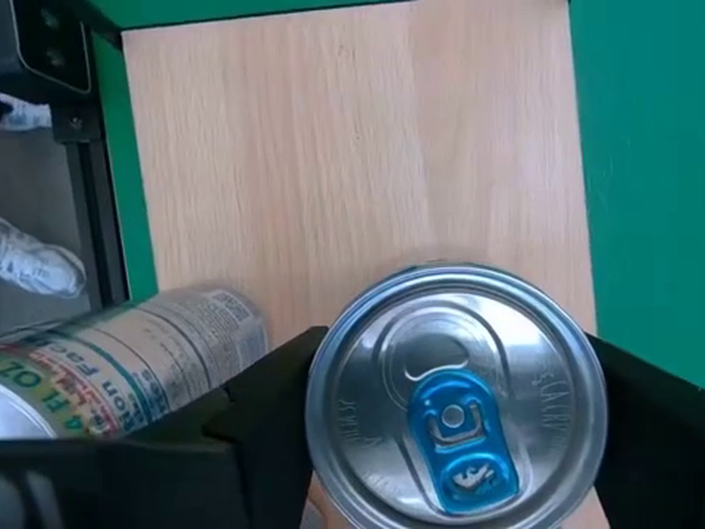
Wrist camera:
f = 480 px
Say the depth of the tipped can at pixel (103,360).
a) 186 millimetres
b) 104 millimetres
b
If I'm looking through this camera, how far away is the point at (561,457)?
a) 19 millimetres
b) 161 millimetres
c) 79 millimetres
d) 38 millimetres
c
Estimate the distance between the camera and the point at (250,328).
a) 186 millimetres
b) 128 millimetres
c) 88 millimetres
a
Say how far the point at (436,166) is from the point at (175,360).
a) 92 millimetres
b) 62 millimetres
c) 136 millimetres
d) 42 millimetres
c
Could you estimate how far the point at (175,360) is from the camera?
a) 74 millimetres
b) 123 millimetres
c) 205 millimetres
b
Which is nearer to us in this shot, the point at (24,169) or the point at (436,166)?
a) the point at (24,169)
b) the point at (436,166)
b
500 millimetres: is the point at (431,110) farther than that from the camera?
a) No
b) Yes
a
